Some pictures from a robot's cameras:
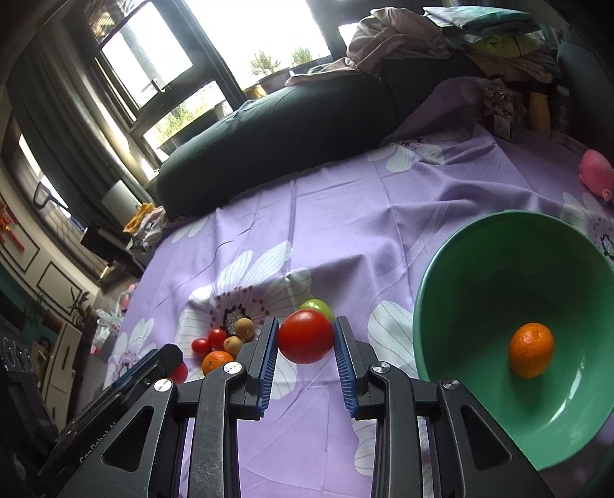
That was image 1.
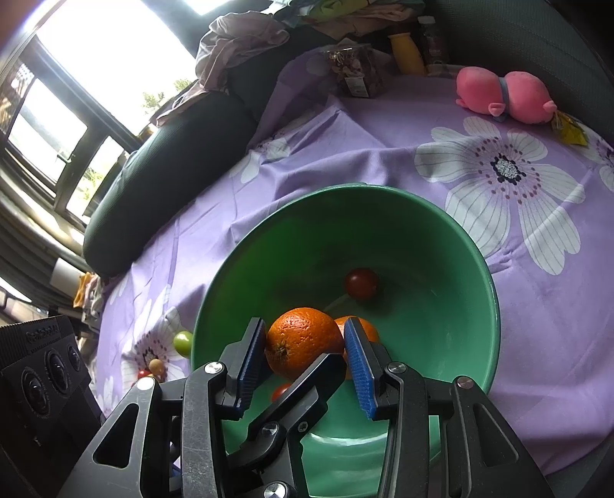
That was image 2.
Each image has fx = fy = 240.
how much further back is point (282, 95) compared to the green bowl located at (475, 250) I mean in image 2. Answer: 32.2 cm
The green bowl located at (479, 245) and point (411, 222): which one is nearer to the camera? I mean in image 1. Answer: the green bowl located at (479, 245)
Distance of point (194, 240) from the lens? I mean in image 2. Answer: 40.4 cm
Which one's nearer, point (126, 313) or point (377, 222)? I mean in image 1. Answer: point (377, 222)
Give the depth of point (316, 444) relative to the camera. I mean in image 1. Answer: 16.4 cm
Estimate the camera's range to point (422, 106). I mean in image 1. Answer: 39.9 cm
